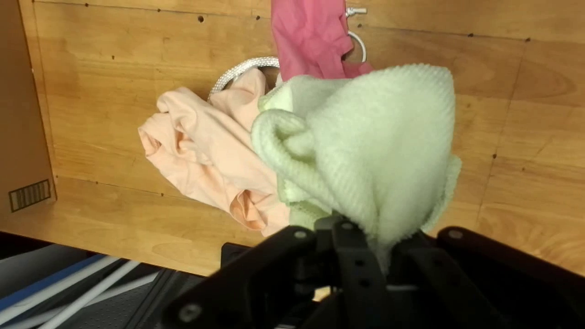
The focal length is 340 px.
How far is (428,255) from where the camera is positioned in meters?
0.10

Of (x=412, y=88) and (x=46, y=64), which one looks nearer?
(x=412, y=88)

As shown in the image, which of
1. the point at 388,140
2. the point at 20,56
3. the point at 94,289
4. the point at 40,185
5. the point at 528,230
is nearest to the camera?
the point at 388,140

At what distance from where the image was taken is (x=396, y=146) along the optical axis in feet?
0.45

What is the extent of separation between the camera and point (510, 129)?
464 millimetres

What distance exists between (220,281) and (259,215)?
462 mm

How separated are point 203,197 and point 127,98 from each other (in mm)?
213

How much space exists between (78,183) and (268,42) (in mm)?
460

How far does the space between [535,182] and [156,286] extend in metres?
1.19

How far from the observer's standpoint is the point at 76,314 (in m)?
1.16

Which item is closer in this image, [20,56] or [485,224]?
[485,224]

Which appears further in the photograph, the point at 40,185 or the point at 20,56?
the point at 40,185

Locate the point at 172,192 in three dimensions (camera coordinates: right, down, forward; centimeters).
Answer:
(-21.7, 4.7, 60.5)

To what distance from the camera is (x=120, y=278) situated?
48.89 inches

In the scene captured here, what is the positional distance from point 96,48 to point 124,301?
1011 mm

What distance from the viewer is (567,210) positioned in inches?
18.84

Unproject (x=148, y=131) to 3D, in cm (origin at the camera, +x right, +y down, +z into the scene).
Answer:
(-22.6, -5.4, 52.4)

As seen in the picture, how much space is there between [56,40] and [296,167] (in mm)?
620

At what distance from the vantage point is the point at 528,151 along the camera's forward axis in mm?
468

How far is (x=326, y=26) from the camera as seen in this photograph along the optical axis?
459 millimetres

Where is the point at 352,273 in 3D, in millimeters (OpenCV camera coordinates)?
(16, 30, 93)

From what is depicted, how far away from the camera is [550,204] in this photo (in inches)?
18.94

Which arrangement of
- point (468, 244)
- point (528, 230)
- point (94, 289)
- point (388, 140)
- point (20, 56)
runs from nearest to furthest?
point (468, 244) → point (388, 140) → point (528, 230) → point (20, 56) → point (94, 289)
